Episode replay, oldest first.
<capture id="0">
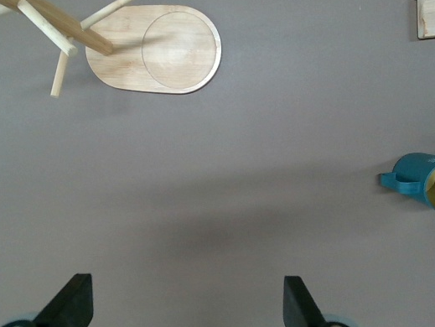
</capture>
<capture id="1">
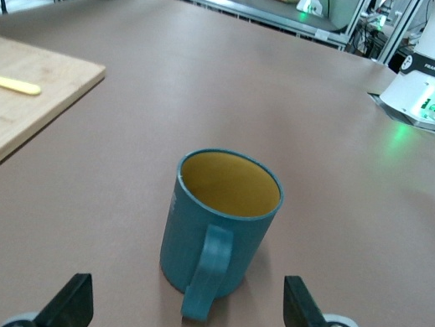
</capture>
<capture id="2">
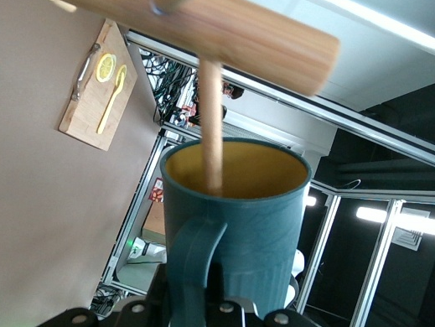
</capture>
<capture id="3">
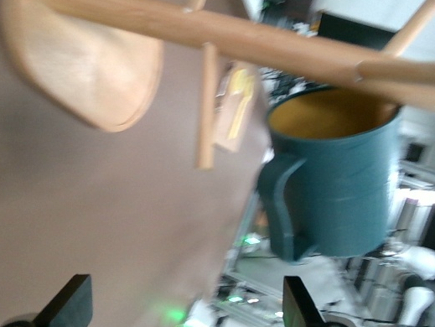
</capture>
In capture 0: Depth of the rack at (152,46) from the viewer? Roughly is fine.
~513 millimetres
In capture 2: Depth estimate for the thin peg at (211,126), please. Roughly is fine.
~143 millimetres
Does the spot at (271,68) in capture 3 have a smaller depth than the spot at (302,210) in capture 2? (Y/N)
N
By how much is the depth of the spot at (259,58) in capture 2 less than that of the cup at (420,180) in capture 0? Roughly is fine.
355 millimetres
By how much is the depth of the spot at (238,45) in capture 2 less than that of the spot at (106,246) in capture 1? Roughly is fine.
164 millimetres
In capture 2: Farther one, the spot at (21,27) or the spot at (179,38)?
the spot at (21,27)
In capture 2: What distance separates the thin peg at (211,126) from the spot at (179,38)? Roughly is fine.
~41 millimetres
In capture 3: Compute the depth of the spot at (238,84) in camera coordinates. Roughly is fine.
~770 millimetres
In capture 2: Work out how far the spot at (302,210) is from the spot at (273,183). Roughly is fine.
~48 millimetres
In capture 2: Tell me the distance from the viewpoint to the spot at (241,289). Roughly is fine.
~153 millimetres
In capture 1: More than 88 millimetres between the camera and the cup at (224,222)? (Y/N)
Y
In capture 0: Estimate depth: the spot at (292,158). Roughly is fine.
~549 millimetres
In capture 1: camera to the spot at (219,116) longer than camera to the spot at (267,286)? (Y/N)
Y
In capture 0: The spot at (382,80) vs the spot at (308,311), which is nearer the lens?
the spot at (308,311)
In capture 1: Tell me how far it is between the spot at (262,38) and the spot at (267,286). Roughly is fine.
~1124 millimetres
